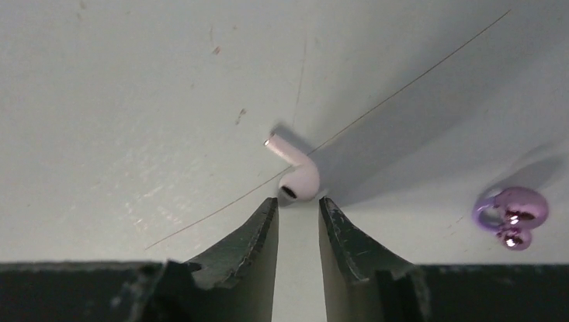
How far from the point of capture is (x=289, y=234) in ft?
0.528

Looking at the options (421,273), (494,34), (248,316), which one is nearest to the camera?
(421,273)

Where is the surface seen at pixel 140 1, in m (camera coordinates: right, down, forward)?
(-0.051, -0.057, 0.121)

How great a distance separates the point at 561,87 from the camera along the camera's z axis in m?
0.116

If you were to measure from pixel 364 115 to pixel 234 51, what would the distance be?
55mm

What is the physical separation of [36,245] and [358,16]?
0.198m

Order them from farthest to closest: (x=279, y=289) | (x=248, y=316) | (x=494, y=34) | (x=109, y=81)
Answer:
(x=279, y=289) > (x=109, y=81) > (x=494, y=34) > (x=248, y=316)

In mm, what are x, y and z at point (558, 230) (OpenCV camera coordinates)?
(123, 31, 142)

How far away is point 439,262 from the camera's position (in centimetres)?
15.8

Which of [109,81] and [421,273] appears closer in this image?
[421,273]

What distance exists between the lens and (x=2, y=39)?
133mm

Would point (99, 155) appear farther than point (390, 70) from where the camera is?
Yes

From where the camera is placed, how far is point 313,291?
177 mm

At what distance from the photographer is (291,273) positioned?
0.173 meters

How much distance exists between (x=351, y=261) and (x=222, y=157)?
8.4 cm

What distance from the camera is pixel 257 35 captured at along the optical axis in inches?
4.77

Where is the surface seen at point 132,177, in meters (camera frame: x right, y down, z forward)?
(-0.070, 0.008, 0.156)

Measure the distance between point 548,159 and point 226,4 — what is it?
13.8cm

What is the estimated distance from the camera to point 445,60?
0.384 ft

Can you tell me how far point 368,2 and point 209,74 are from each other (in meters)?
0.063

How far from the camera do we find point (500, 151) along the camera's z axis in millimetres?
129

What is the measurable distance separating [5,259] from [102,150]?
105 millimetres

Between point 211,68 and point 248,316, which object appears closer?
point 248,316
